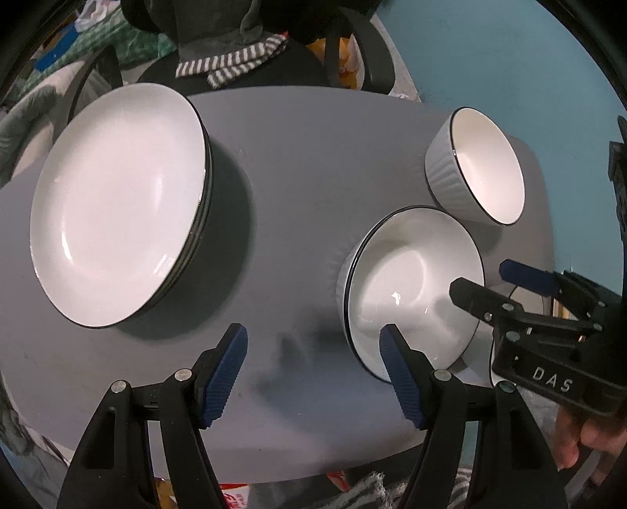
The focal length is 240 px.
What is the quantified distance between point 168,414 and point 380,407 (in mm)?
193

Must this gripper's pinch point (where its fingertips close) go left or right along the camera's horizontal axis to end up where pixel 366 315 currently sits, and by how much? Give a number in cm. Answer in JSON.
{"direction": "right", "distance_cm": 4.1}

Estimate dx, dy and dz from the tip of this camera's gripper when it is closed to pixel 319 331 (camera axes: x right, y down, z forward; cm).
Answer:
(0.6, 1.6, 4.7)

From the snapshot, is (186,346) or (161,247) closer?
(161,247)

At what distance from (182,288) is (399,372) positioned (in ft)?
0.496

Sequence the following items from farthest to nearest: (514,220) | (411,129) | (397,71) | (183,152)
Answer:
(397,71)
(411,129)
(514,220)
(183,152)

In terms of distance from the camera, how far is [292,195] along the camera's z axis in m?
0.174

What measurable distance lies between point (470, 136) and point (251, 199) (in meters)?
0.210

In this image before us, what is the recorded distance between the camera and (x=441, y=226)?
0.142 m

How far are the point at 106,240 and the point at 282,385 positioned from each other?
179mm

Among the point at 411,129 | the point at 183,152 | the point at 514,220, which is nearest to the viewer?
the point at 183,152

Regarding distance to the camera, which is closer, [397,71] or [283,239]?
[283,239]

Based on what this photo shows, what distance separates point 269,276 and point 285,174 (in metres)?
0.076

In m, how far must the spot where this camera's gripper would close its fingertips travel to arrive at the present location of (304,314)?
0.045

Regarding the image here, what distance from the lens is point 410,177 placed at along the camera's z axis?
7.57 inches

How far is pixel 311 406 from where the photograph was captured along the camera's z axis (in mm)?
176

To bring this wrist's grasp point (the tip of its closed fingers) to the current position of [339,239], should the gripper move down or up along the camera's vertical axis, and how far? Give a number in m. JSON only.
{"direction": "up", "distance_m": 0.054}

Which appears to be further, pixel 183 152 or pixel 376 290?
pixel 376 290

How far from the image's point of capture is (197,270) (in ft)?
0.528

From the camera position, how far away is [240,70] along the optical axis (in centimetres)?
36.1

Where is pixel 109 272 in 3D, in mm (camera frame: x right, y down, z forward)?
(-151, 6, 133)

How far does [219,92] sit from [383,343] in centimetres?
22.5

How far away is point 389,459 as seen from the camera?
0.191m

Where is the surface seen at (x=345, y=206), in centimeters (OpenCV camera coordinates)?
(2.6, -4.4, 18.1)

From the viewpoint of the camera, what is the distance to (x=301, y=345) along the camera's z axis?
17.5 cm

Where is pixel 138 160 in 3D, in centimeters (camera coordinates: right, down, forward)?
(-13.0, -7.8, 13.4)

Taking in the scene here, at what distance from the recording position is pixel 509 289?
16.1cm
